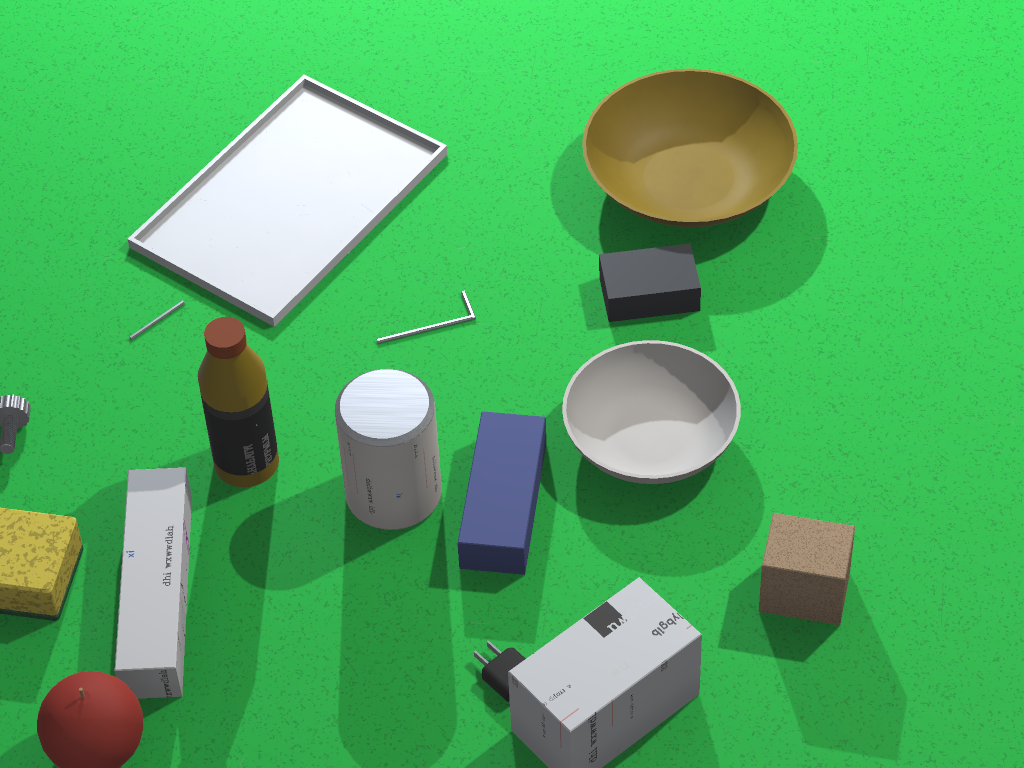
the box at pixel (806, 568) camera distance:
1.96 m
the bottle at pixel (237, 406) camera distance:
2.03 m
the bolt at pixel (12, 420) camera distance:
2.13 m
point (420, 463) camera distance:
2.02 m
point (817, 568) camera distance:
1.96 m
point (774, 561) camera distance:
1.97 m
